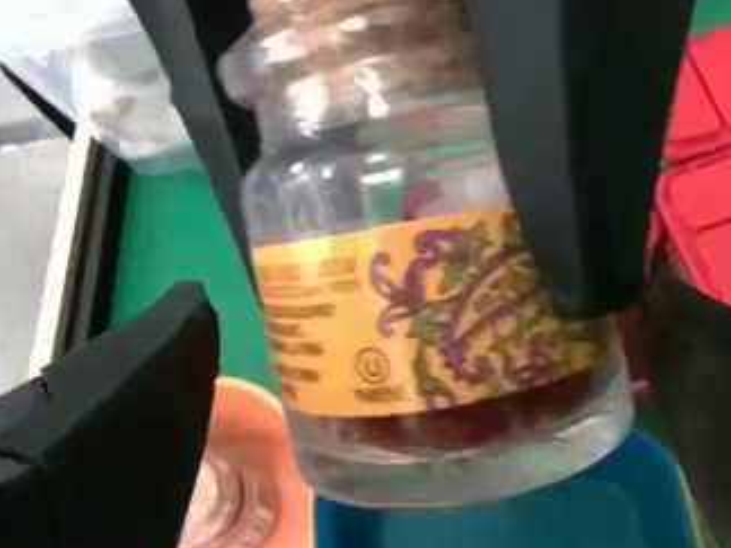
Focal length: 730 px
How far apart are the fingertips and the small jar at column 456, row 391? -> Estimated at 23 mm.
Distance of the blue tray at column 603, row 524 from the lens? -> Roughly 305 mm.
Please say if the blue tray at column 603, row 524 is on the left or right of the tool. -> Right, as far as I can tell.
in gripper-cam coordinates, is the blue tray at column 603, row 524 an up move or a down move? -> Go down to aim at the blue tray at column 603, row 524.
